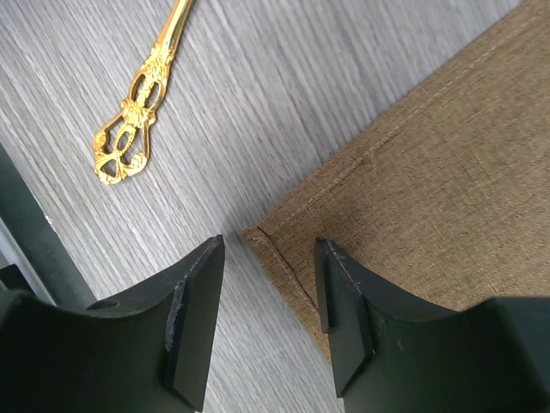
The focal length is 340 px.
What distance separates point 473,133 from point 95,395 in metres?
0.15

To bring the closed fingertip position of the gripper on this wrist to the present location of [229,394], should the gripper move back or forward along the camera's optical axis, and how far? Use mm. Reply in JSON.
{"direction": "forward", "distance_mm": 24}

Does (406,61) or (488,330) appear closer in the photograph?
(488,330)

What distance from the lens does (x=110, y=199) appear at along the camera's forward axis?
0.16m

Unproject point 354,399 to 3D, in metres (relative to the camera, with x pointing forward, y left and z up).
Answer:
(0.088, -0.021, -0.051)

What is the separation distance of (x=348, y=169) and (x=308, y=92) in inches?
1.46

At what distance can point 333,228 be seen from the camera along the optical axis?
0.15m

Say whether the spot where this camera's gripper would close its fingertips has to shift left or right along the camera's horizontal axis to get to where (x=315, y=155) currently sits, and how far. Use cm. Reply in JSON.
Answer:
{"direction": "right", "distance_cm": 2.0}

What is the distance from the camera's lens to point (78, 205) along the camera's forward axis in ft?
0.52

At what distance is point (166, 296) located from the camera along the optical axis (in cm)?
8.0

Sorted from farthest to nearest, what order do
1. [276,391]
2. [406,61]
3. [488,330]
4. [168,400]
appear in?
[276,391]
[406,61]
[168,400]
[488,330]

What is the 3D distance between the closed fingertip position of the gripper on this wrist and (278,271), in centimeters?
1.5

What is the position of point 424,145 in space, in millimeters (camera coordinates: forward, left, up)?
(142, -63, 26)

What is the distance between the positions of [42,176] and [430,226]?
0.18 metres

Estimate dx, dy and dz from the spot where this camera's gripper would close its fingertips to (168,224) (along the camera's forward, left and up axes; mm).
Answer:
(8, 48, 10)

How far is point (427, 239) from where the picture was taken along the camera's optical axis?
5.90 inches

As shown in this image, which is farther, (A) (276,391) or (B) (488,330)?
(A) (276,391)

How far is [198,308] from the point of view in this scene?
10.0 centimetres

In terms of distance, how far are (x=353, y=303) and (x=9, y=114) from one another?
6.71 inches

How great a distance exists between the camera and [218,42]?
14.0cm

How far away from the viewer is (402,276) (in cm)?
15.4

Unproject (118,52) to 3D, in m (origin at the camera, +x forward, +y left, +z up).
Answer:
(0.143, 0.068, 0.066)

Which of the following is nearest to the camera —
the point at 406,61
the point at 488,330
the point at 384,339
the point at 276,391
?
the point at 488,330

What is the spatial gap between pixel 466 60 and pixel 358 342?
12.0cm

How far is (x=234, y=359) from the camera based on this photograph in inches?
6.67

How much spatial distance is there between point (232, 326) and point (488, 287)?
121 mm
